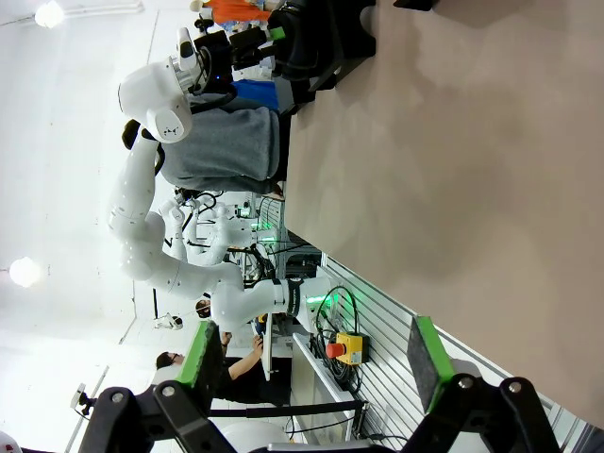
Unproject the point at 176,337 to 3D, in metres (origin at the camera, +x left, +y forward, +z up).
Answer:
(1.643, 4.090, -1.342)

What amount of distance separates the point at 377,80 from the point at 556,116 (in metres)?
0.38

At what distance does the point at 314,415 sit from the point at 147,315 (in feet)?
14.15

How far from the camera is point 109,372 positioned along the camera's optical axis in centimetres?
321.8

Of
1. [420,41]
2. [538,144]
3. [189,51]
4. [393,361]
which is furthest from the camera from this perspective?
[393,361]

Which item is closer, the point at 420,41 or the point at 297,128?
the point at 420,41

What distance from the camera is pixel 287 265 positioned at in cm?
219.6

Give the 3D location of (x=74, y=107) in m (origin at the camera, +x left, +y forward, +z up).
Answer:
(3.547, 4.209, 1.964)

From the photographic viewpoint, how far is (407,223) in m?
0.46

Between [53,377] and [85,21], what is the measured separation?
5.44 m

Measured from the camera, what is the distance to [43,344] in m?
3.52

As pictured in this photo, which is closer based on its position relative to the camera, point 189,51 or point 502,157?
point 502,157

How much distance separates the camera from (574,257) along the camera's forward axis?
0.20 meters

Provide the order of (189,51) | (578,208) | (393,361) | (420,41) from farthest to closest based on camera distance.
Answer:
(393,361), (189,51), (420,41), (578,208)

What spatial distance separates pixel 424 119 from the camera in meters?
0.41

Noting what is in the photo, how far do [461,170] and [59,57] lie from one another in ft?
20.50

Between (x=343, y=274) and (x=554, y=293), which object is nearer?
(x=554, y=293)

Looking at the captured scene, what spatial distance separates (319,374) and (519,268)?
866 millimetres

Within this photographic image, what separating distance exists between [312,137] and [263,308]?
53.2cm

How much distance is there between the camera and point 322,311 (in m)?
1.06

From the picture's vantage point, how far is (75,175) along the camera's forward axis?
428.3 centimetres

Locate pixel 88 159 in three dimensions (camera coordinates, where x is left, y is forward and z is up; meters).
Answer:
(3.208, 4.333, 1.118)

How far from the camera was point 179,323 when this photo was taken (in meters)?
4.35
